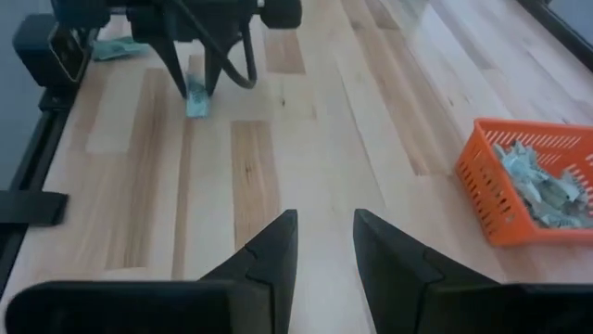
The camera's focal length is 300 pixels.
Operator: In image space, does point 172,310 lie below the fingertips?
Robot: yes
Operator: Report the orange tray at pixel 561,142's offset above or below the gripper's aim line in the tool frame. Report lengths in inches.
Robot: 1 in down
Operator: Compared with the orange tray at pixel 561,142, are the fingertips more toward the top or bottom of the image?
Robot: bottom
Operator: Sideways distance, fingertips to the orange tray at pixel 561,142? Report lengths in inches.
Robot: 10 in right
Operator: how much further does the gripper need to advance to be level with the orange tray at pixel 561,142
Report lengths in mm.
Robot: ~198 mm
